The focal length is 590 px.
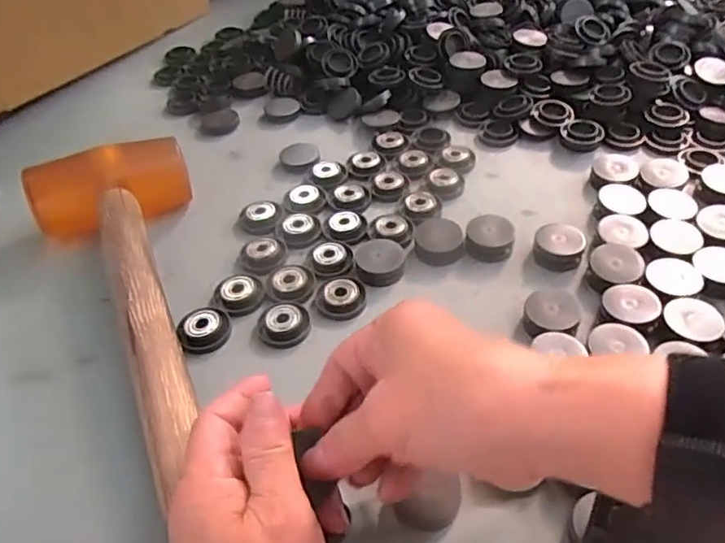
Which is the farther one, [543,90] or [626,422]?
[543,90]

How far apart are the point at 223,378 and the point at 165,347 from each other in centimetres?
3.9

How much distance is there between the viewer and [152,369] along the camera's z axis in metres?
0.316

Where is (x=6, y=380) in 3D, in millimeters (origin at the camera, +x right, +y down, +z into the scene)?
(-211, 65, 354)

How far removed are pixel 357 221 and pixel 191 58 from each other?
333mm

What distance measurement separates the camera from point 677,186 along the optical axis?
425mm

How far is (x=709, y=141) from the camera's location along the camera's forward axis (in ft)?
1.530

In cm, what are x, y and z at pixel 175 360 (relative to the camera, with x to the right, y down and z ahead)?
(-10.2, 4.9, 32.5)

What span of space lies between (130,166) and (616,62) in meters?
0.426

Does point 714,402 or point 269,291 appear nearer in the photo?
point 714,402

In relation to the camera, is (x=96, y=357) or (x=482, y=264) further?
(x=482, y=264)

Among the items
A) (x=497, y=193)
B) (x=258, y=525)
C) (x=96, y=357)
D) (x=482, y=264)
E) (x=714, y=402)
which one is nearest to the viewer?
(x=714, y=402)

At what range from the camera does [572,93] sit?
51.3cm

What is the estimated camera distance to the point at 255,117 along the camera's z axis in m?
0.546

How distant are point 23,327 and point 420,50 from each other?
1.335ft

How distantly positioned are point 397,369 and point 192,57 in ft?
1.744

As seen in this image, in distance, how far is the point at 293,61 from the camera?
22.50 inches

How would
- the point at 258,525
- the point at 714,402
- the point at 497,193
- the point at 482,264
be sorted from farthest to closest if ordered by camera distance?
the point at 497,193 > the point at 482,264 > the point at 258,525 > the point at 714,402

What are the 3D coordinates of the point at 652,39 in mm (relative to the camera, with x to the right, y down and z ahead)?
(268, -215, 540)

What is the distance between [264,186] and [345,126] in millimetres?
104

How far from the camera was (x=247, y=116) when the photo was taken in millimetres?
548

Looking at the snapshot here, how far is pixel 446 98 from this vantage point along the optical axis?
0.531m

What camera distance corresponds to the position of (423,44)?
0.562 m
